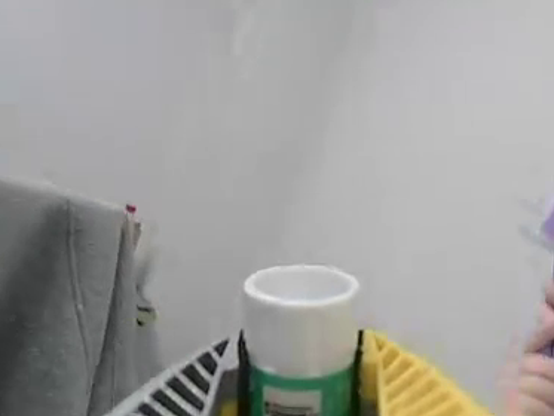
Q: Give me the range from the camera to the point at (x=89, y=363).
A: 0.56 meters.
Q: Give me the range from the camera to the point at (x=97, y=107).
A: 2.24 meters.
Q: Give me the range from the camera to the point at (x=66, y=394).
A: 0.55 meters.
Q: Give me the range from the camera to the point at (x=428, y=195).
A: 1.31 meters.
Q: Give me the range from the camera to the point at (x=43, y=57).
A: 2.22 meters.
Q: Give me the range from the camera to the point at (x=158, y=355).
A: 2.04 meters.
